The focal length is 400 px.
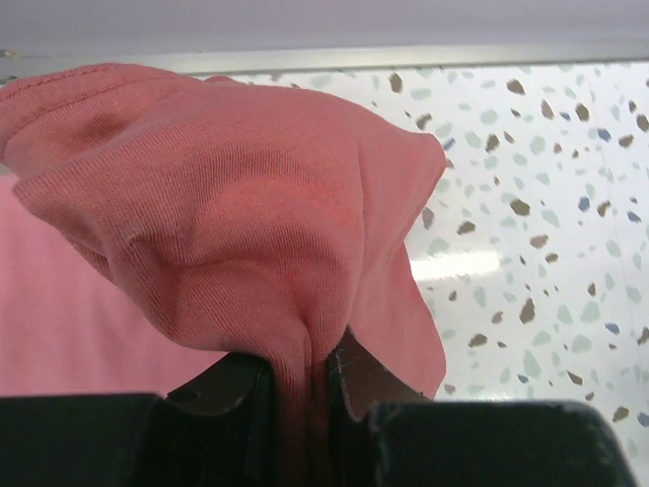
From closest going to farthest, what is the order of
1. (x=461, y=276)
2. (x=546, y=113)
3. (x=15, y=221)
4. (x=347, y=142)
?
(x=347, y=142) < (x=15, y=221) < (x=461, y=276) < (x=546, y=113)

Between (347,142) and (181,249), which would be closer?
(181,249)

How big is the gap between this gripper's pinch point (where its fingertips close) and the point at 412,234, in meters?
0.244

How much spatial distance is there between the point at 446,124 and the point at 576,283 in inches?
8.04

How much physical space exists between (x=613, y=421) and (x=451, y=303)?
19.6cm

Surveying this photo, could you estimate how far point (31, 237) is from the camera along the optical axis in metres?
0.271

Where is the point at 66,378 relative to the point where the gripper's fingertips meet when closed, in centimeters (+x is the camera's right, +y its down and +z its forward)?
(-17.0, 6.5, 11.5)

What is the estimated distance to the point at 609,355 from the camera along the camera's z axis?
0.385 meters

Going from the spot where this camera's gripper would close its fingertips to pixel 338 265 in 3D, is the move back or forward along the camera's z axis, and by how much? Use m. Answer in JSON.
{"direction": "back", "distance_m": 0.041}

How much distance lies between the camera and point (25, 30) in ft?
1.118

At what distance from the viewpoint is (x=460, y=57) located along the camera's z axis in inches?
15.91

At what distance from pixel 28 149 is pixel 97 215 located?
0.149 feet

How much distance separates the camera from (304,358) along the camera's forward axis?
101 mm

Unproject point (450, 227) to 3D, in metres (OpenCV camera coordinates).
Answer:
(0.115, -0.018, 0.381)

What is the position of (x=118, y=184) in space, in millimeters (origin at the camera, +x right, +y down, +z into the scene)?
(-46, -14, 85)

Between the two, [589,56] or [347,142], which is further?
[589,56]

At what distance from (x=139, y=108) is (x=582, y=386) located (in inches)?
17.12

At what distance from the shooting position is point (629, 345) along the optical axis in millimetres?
388

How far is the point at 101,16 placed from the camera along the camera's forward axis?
1.098 feet

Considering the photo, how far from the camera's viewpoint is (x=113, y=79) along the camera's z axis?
0.119m

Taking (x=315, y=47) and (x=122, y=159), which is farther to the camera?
(x=315, y=47)

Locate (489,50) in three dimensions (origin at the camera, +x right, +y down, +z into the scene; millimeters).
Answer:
(165, -205, 409)

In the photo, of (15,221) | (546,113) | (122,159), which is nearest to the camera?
(122,159)

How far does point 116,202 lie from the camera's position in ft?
0.280

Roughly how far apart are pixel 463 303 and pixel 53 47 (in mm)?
447

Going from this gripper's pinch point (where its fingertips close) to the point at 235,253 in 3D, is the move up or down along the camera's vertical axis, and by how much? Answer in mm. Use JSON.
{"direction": "up", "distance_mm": 23}
